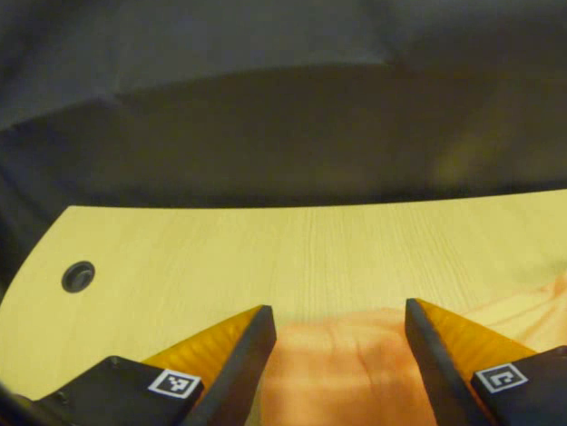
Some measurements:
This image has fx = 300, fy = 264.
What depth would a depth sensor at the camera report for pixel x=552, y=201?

I'd estimate 10.9 inches.

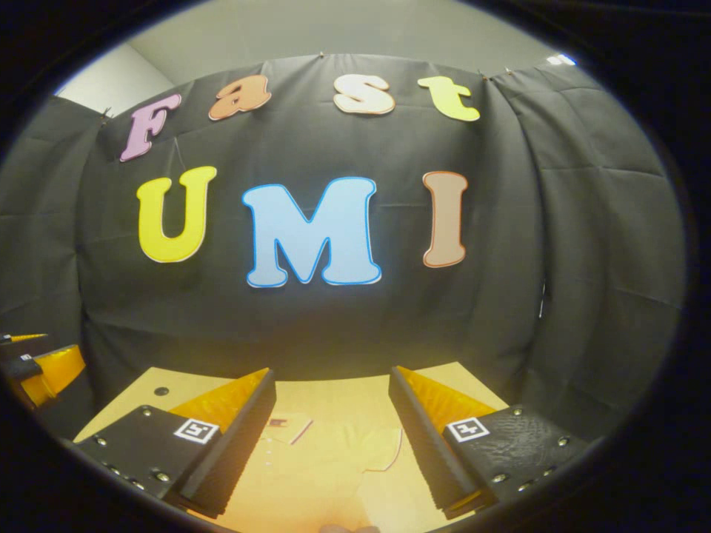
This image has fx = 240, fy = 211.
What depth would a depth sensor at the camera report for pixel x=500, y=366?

I'd estimate 30.6 inches.

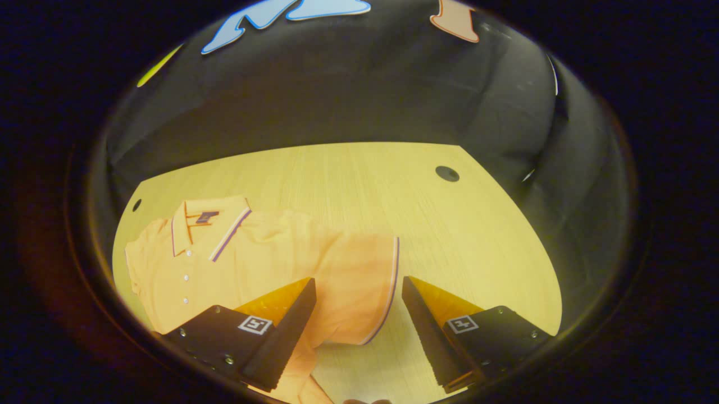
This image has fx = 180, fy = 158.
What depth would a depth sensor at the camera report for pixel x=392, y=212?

I'd estimate 9.9 inches.

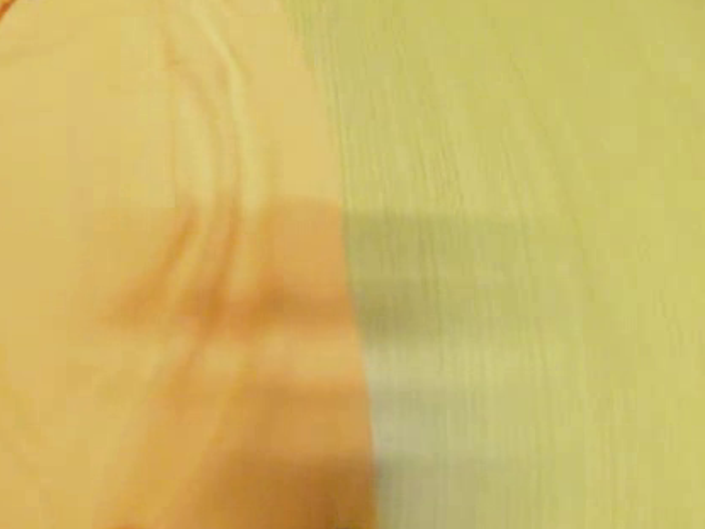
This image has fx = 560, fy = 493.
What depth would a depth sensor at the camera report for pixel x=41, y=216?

I'd estimate 7.0 inches.

